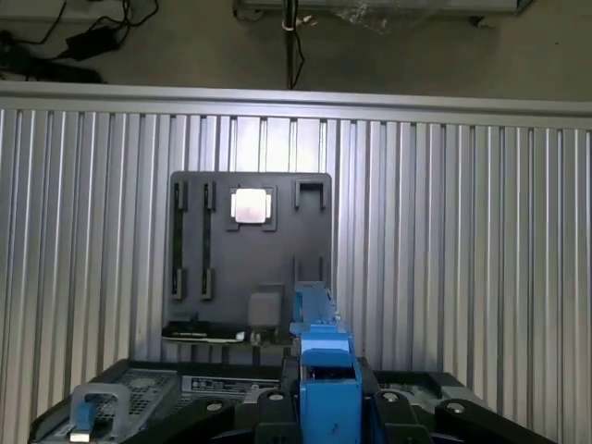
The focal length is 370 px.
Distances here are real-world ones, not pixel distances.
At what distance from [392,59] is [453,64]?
23.3 cm

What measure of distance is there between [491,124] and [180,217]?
0.427m

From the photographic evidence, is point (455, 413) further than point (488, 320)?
No

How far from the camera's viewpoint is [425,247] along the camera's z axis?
47.4cm

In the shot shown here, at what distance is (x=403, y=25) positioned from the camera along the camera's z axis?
1256mm

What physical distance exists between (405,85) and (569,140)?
936 mm

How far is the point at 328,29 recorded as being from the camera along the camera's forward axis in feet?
4.398

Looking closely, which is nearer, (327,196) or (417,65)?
(327,196)

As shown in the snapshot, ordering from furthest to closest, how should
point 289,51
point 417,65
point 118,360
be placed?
1. point 417,65
2. point 289,51
3. point 118,360

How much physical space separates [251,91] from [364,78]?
3.214 feet

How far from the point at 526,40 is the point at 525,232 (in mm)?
1284

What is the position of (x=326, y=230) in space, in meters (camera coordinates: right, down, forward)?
(0.040, 0.006, 0.463)

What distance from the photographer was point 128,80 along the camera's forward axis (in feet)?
4.251

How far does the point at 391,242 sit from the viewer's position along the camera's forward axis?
471 mm

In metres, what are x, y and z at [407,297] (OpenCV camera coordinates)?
(0.144, 0.092, 0.468)

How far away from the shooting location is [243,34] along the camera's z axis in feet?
4.339

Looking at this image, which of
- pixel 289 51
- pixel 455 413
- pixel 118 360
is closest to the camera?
pixel 455 413

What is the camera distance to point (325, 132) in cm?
48.1

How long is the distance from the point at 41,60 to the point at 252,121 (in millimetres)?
1264

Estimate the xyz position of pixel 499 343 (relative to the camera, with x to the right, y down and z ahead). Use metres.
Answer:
(0.266, 0.153, 0.471)

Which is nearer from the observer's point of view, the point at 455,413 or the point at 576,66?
the point at 455,413

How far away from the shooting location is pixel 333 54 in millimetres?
1332

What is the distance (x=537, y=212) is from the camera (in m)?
0.480
